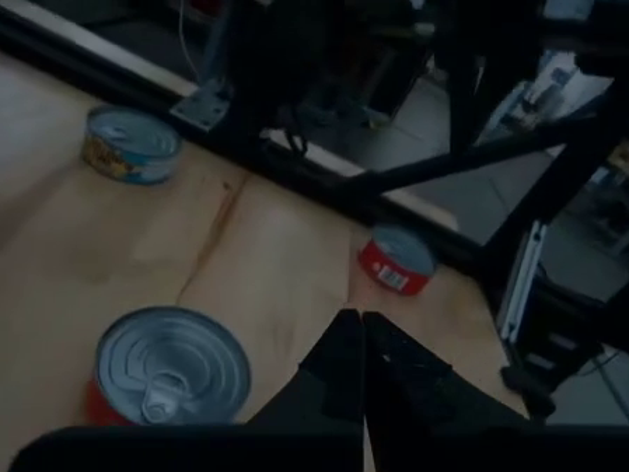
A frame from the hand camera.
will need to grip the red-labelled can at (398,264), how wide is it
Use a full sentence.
In reality, the red-labelled can at (398,264) is 7.5 cm wide.
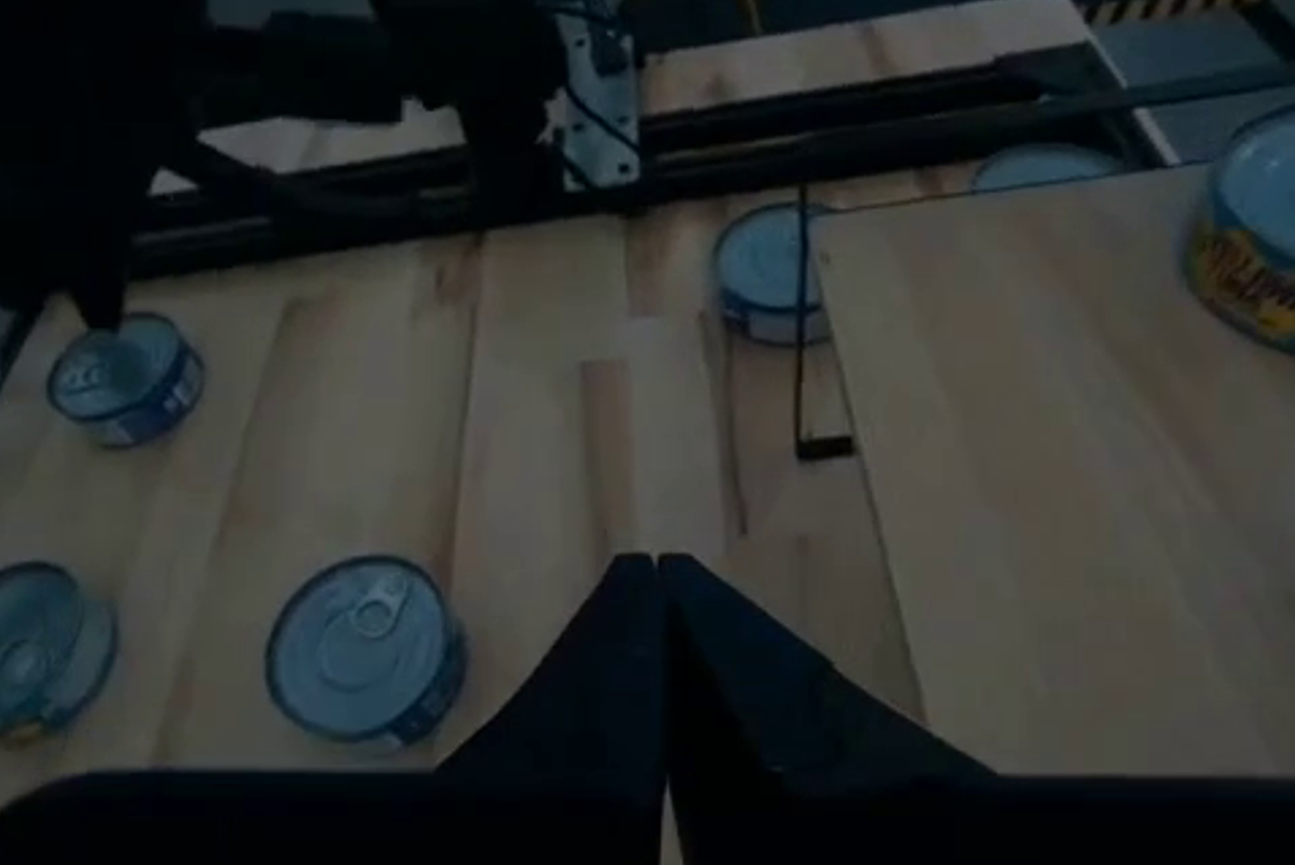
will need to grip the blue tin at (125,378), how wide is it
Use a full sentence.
In reality, the blue tin at (125,378) is 7.9 cm wide.
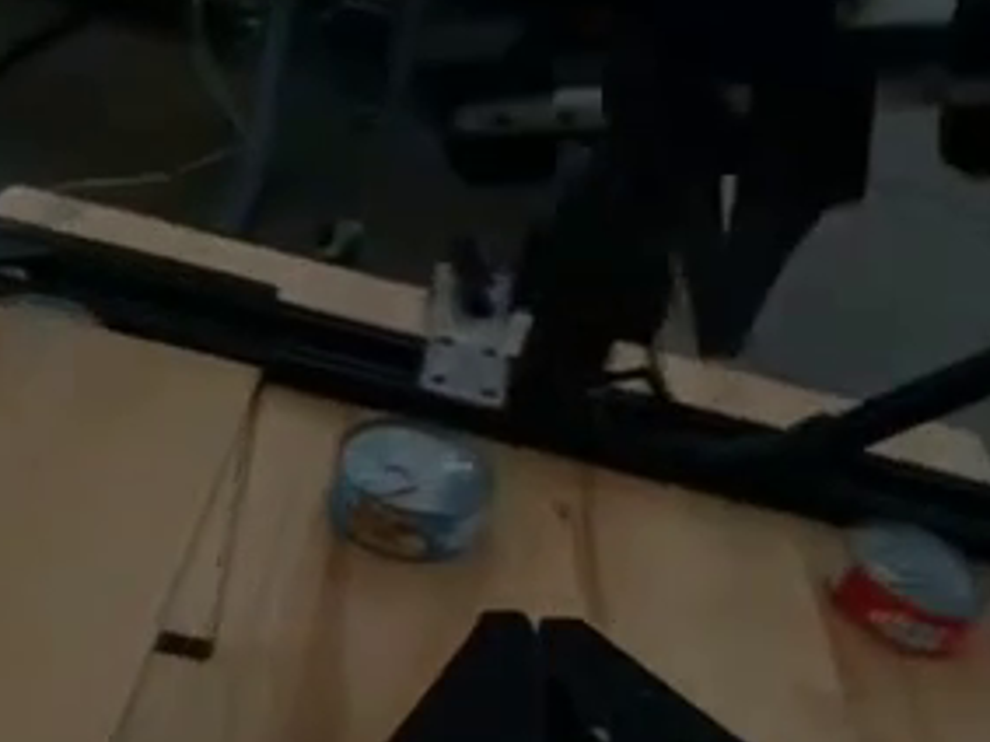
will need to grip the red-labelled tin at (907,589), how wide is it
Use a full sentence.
In reality, the red-labelled tin at (907,589) is 7.2 cm wide.
